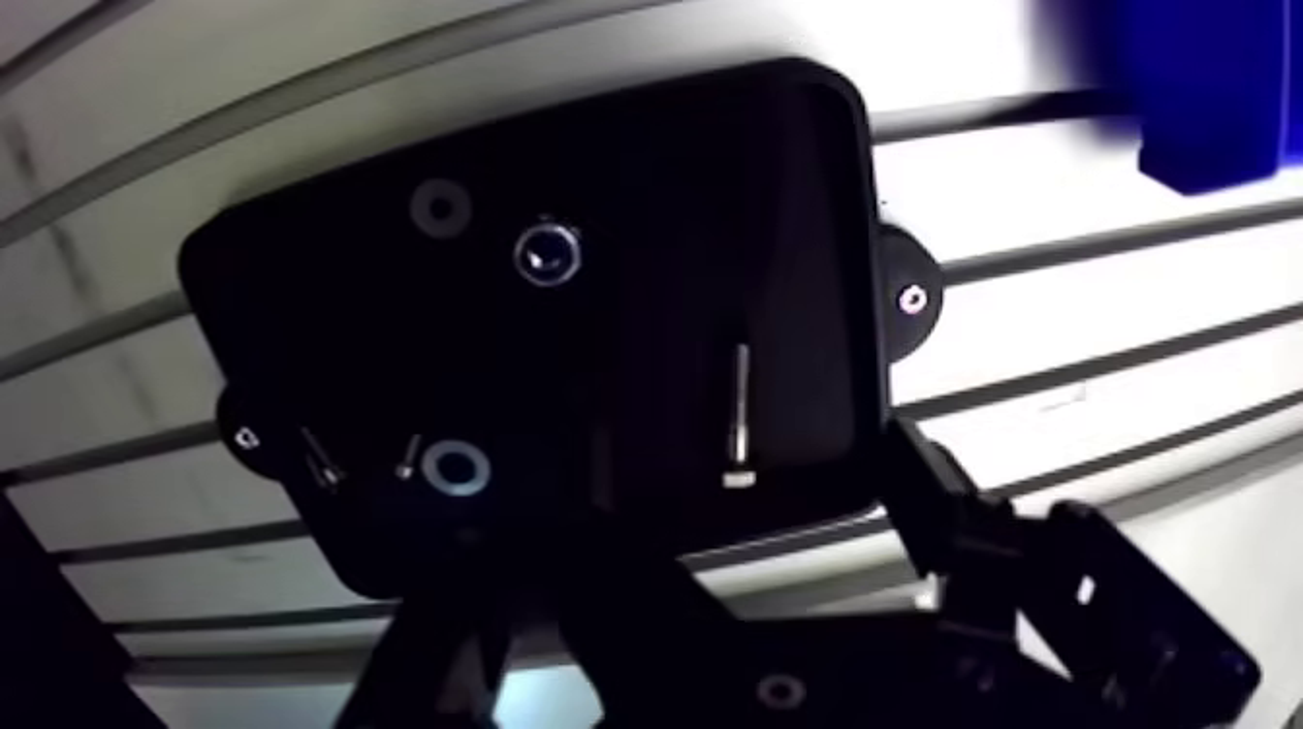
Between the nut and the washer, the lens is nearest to the nut.
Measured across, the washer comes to 2.4 centimetres.
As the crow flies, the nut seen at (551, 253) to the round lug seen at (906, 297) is 10.5 centimetres.
